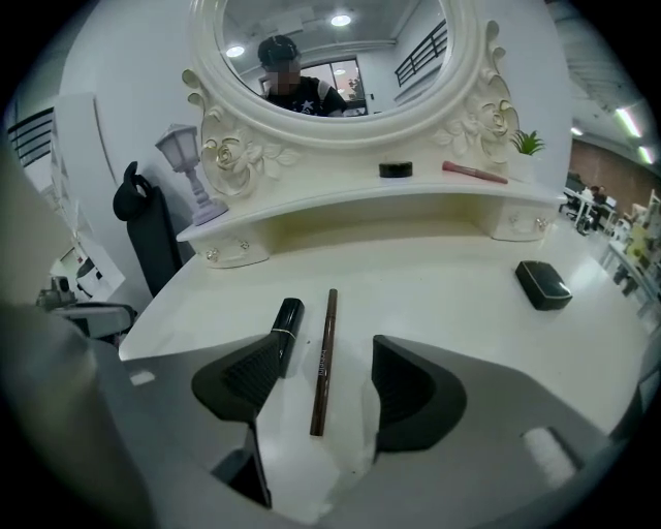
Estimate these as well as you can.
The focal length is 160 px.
I'm wondering how far the black lipstick tube near (286, 322) is from the brown pencil near (321, 362). In centimeters, please. Digits only.
Answer:
4.6
I'm wondering how far the white dressing table near (444, 310) is from the point at (358, 402). In centimeters, please. Digits only.
Answer:
11.3
I'm wondering how far the raised shelf near (343, 189) is from the round compact near (395, 168). In centimeters, please. Digits only.
Answer:
8.2
I'm wondering how far the point at (300, 214) is from the point at (291, 249). In centimeters, please. Digits only.
Answer:
8.6
I'm wondering how far the point at (320, 259) is from the point at (407, 159). In centimeters, please. Digits only.
Answer:
23.0
I'm wondering how far the point at (418, 269) is from the point at (401, 151). In centimeters, please. Digits only.
Answer:
20.3
